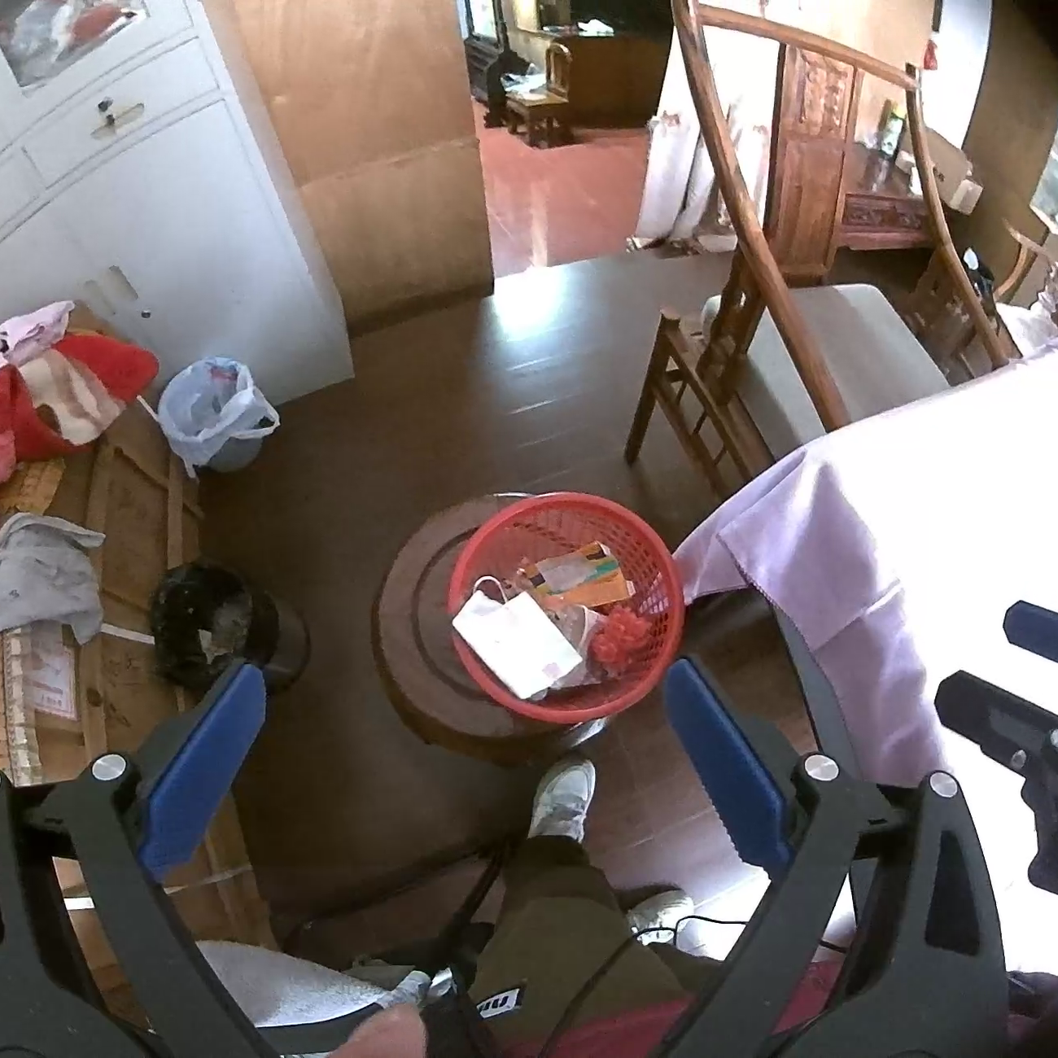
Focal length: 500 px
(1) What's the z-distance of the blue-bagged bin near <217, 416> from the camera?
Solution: ~110.5 cm
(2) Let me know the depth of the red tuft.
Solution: ~45.3 cm
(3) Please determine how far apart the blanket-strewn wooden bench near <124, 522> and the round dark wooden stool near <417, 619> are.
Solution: ~64.2 cm
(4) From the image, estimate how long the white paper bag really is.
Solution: ~12.0 cm
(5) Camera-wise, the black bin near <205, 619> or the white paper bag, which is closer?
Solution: the white paper bag
